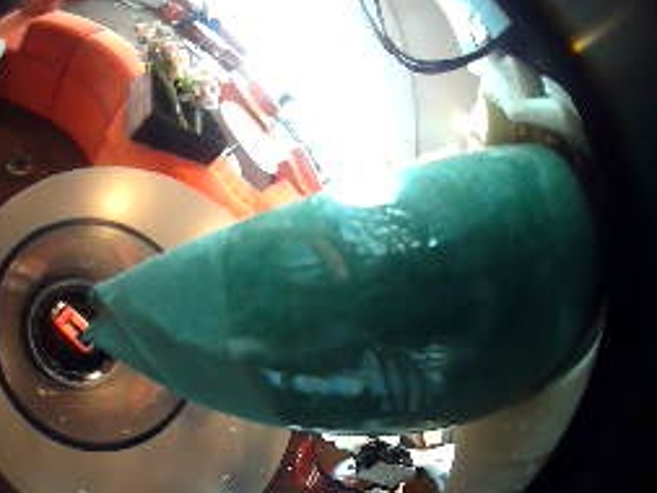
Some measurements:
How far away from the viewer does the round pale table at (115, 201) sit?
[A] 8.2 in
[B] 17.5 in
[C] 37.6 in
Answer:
A
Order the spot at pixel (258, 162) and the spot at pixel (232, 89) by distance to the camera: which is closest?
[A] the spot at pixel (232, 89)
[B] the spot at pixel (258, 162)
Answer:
B
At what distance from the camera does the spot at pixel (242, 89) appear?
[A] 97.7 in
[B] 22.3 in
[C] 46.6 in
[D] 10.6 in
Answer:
A
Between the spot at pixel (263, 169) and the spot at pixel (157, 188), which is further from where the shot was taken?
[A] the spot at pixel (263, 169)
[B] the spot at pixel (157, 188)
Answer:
A
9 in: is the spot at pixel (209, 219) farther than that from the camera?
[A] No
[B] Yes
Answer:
B
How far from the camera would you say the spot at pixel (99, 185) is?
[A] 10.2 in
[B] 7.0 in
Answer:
B
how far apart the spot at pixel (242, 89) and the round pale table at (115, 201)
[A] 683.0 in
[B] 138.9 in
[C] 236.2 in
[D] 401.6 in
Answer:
B
